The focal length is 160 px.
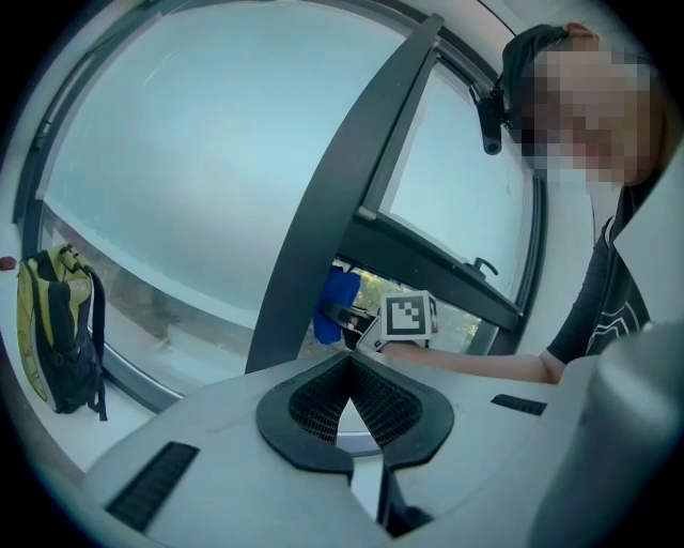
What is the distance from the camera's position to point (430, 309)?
20.6cm

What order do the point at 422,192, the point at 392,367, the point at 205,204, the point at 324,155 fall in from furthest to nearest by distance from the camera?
1. the point at 422,192
2. the point at 205,204
3. the point at 324,155
4. the point at 392,367

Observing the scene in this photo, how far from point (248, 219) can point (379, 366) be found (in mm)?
331

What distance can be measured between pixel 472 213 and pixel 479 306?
29.1 centimetres

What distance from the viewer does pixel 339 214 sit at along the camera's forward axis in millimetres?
228

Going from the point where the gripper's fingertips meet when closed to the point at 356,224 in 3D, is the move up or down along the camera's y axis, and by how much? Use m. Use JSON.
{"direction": "up", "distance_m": 0.140}

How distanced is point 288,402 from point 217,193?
0.383m

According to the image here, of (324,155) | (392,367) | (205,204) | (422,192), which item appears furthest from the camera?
(422,192)

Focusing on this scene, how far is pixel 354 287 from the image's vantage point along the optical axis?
0.297 meters

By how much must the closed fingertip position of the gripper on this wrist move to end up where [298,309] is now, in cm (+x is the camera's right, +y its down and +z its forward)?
(-7.9, 0.3, 12.3)

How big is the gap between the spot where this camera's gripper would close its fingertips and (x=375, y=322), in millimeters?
133

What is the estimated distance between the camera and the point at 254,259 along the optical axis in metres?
0.299

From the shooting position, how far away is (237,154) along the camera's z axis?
0.250m

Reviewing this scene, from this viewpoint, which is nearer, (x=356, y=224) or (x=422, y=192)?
(x=356, y=224)

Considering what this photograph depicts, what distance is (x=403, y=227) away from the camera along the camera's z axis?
0.963ft

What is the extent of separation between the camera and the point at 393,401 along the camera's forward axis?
0.066 meters

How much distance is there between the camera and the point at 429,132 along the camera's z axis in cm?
34.4

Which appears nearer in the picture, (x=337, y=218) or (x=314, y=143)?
(x=337, y=218)

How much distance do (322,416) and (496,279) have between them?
711mm

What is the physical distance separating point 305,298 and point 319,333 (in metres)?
0.114

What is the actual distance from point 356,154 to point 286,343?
12.38 inches

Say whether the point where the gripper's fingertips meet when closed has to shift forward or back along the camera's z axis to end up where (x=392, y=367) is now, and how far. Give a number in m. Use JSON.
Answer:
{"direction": "back", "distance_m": 0.026}

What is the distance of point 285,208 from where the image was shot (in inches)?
11.52

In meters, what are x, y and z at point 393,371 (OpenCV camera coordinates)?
(0.026, 0.054, 0.078)

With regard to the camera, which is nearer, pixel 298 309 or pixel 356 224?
pixel 298 309

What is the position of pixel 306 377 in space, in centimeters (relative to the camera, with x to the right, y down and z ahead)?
(-2.0, 5.2, 7.1)

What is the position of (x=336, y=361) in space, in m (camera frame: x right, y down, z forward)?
(-0.006, 0.054, 0.092)
